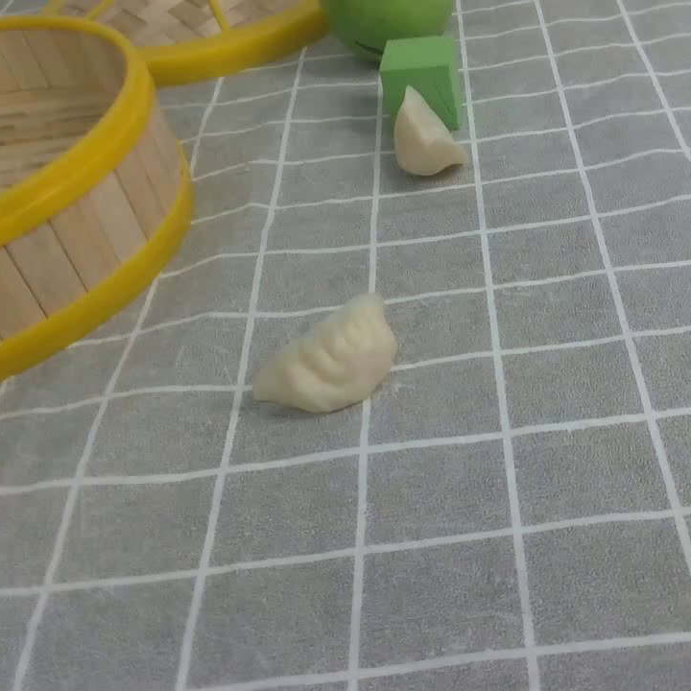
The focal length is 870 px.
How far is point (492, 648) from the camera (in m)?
0.236
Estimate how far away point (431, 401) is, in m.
0.305
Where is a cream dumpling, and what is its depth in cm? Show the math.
Position in the image: (328, 358)
Opposite edges: (276, 404), (391, 328)
Apparent size = √((391 − 276)² + (404 − 328)²) = 138 px
Physical size ≈ 4.8 cm
Depth = focal length × physical size / apparent size = 870 × 4.8 / 138 = 30.3 cm
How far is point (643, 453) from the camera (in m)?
0.277
